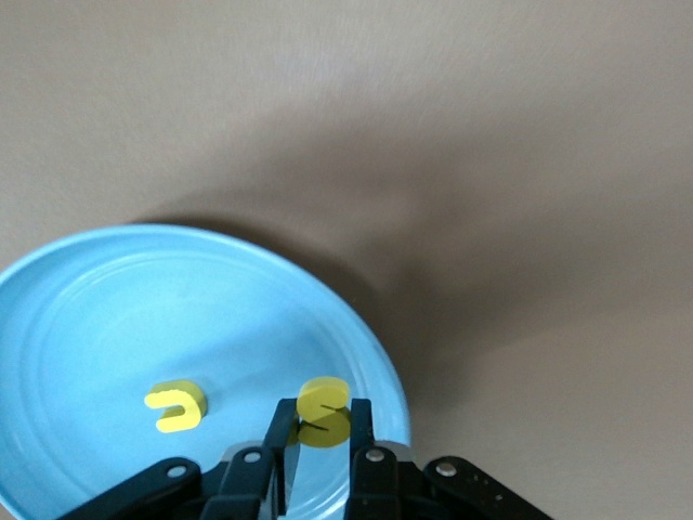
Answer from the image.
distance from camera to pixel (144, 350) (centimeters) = 19
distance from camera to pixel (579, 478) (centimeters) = 22
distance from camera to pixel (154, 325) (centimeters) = 18
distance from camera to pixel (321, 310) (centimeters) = 17
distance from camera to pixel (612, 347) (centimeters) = 19
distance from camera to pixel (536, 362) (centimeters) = 19
